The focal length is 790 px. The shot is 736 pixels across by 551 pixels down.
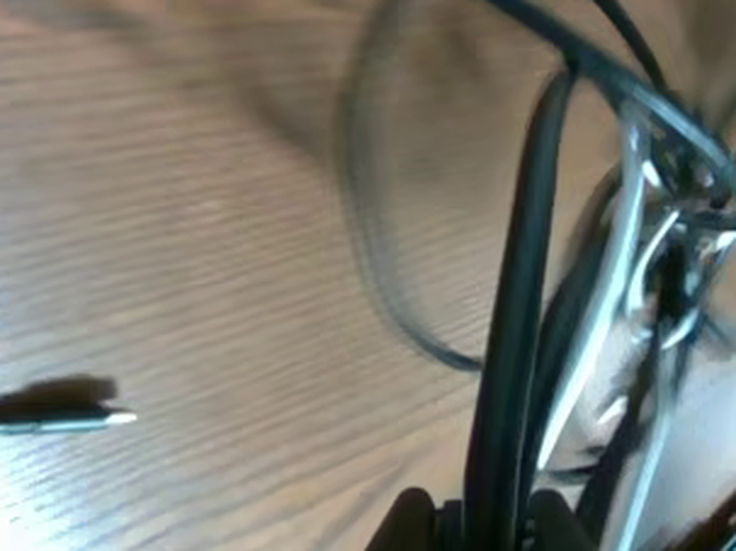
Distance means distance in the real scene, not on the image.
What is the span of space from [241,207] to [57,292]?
5.9 cm

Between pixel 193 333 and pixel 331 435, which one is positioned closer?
pixel 193 333

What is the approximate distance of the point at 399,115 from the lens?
0.29 meters

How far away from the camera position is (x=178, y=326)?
253 mm

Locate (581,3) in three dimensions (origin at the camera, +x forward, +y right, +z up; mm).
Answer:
(342, 96, 123)

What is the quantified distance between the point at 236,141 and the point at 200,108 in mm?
16

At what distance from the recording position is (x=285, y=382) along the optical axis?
28.4 centimetres

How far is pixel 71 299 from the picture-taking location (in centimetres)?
23.0

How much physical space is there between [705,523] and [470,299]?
361mm

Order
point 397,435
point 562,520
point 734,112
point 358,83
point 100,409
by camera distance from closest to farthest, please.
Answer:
point 562,520
point 100,409
point 358,83
point 397,435
point 734,112

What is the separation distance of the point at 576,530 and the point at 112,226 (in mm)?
184

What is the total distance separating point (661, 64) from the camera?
15.52 inches

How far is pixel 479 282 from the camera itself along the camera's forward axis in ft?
1.11

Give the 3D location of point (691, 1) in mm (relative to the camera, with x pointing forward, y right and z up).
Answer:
(400, 173, 148)

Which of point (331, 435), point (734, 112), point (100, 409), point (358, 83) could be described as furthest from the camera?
point (734, 112)

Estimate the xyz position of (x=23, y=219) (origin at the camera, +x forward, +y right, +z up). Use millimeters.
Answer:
(217, -88, 15)

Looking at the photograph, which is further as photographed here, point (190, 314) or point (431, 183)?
point (431, 183)

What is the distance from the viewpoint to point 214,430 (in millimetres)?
269

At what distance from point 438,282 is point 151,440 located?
0.411 feet

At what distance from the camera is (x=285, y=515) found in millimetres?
298

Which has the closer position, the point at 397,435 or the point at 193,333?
the point at 193,333

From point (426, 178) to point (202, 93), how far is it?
98mm

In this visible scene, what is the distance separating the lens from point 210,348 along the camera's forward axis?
261mm
